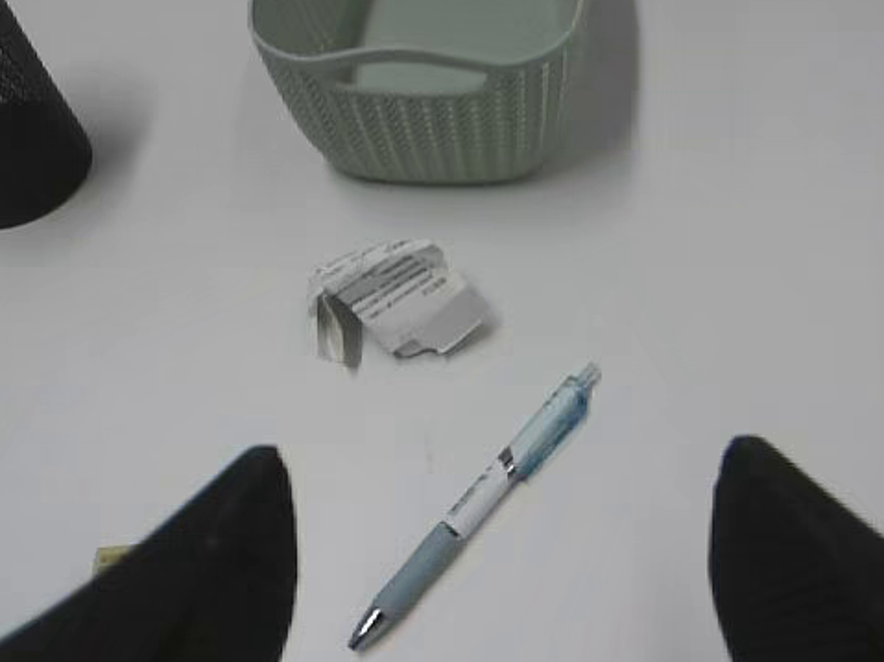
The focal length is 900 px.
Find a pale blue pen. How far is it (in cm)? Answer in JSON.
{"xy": [563, 410], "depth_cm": 36.4}
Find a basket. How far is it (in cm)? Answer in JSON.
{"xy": [362, 15], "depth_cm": 51.4}
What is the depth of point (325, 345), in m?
0.395
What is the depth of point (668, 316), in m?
0.397
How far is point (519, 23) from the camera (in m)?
0.514
